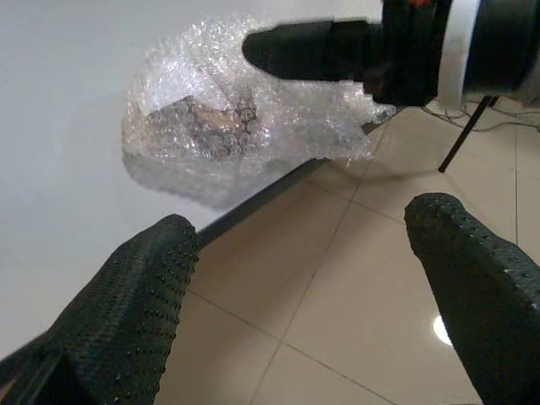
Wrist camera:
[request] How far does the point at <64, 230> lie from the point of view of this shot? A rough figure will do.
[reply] 17 cm.
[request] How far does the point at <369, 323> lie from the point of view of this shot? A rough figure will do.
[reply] 83 cm.
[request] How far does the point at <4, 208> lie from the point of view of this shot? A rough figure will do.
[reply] 18 cm.
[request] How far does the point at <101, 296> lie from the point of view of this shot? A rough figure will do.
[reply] 6 cm.
